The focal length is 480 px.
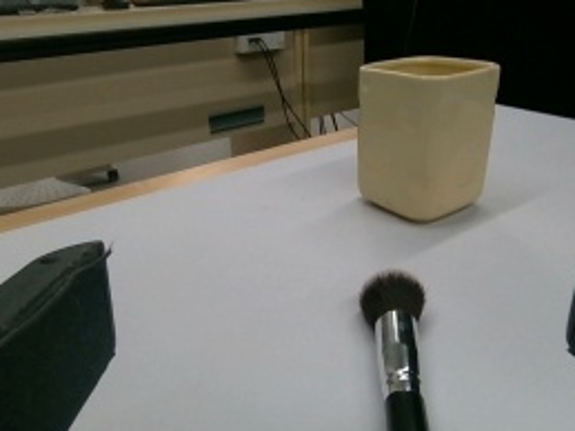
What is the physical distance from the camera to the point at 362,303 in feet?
0.85

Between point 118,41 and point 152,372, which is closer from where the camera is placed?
point 152,372

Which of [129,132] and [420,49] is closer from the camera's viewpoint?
[420,49]

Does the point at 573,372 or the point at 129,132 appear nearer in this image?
the point at 573,372

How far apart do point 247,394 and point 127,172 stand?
213.6 cm

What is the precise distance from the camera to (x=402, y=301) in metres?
0.25

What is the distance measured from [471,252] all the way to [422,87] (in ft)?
0.38

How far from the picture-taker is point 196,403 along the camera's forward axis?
0.22 m

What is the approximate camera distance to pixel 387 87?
341mm

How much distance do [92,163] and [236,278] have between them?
127.9 centimetres

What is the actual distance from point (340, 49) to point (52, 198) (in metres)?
1.19

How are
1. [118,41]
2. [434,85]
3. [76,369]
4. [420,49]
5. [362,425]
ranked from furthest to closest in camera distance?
1. [420,49]
2. [118,41]
3. [434,85]
4. [362,425]
5. [76,369]

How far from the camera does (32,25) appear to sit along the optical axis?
1.15m

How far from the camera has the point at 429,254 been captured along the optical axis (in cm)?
32.8

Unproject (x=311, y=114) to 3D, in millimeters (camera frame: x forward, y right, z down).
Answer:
(1778, 90, -369)

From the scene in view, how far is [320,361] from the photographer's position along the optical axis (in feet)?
0.78

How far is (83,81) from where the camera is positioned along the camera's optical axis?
53.12 inches

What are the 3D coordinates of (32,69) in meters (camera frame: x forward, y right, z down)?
(1.270, -0.669, -0.381)

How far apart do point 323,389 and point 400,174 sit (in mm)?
187

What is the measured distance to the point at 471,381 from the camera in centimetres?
22.1

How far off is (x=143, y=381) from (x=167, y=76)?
1.37m

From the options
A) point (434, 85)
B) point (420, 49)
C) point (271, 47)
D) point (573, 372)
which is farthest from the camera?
point (271, 47)

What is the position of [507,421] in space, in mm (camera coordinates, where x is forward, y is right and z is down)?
(199, 93, 87)
